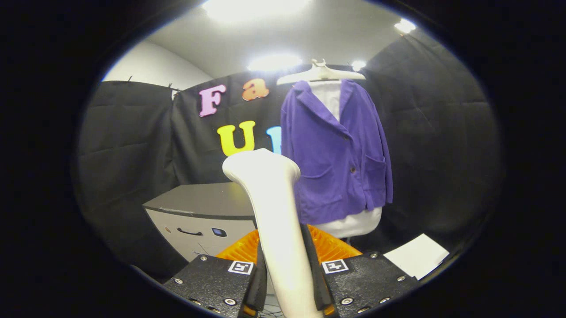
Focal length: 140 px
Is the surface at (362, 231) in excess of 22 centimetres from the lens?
yes
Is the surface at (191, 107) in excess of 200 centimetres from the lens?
no
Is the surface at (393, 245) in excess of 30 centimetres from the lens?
yes
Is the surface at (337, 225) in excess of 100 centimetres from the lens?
no
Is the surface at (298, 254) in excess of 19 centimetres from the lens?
no
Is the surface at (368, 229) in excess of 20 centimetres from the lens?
yes
